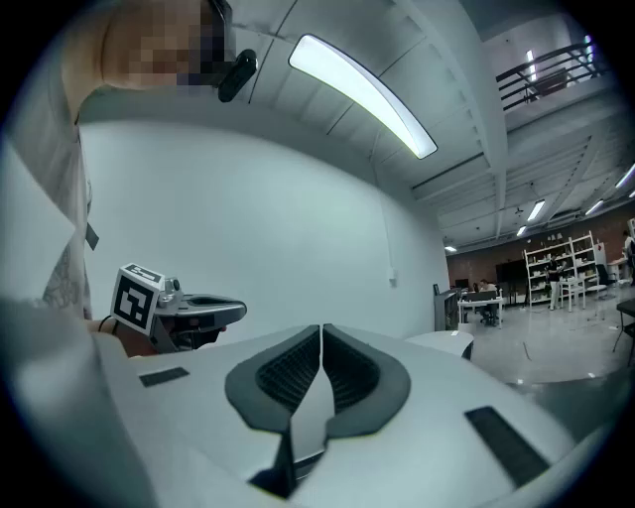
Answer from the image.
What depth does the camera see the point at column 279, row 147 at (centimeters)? 85.1 centimeters
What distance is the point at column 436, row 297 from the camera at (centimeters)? 158.8 centimeters
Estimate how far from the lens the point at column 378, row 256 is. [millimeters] 1126 millimeters
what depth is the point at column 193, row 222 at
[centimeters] 54.6 centimeters
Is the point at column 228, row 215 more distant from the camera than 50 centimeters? yes
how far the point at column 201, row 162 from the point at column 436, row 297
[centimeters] 254.0 centimeters
